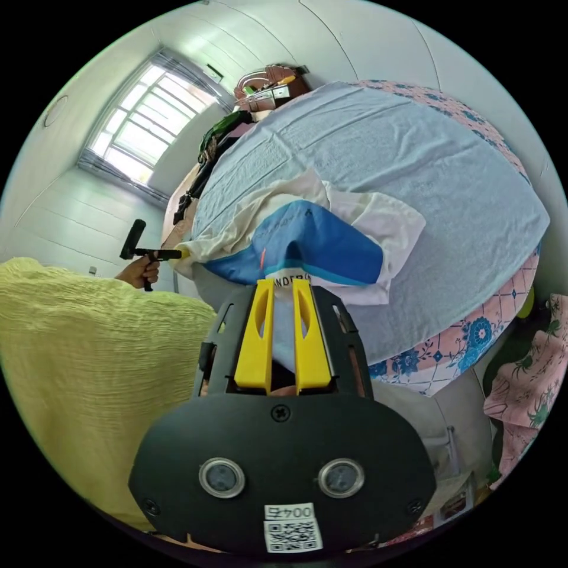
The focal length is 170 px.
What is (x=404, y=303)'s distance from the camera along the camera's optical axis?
0.25 metres

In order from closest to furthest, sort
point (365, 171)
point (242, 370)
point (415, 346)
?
point (242, 370) < point (415, 346) < point (365, 171)

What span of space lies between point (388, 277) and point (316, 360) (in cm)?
25.6

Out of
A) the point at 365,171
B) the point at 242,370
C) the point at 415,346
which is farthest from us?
the point at 365,171

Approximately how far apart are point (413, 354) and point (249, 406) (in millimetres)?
307

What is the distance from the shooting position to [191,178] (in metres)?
2.20

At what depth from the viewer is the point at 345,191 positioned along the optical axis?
344mm

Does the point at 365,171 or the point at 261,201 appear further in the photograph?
the point at 261,201

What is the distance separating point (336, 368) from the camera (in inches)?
2.48

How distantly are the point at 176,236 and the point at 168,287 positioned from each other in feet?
3.54

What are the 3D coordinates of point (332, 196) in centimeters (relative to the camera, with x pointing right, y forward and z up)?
(12.2, 36.0, 22.4)

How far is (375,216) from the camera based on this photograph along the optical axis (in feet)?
0.94

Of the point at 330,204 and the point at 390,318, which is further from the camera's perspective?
the point at 330,204

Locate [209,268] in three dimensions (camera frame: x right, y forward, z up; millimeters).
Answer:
(-252, 538, 69)

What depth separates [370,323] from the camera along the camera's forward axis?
0.893ft

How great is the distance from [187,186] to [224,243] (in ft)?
8.57

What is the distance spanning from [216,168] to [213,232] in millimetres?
576

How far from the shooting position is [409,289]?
245 millimetres

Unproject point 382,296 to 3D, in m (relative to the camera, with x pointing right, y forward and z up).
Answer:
(0.174, 0.256, -0.014)

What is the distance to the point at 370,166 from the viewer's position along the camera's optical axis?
31.0cm

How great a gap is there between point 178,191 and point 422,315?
12.290 ft

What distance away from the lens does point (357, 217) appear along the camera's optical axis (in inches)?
12.46

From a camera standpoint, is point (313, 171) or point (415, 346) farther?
point (313, 171)
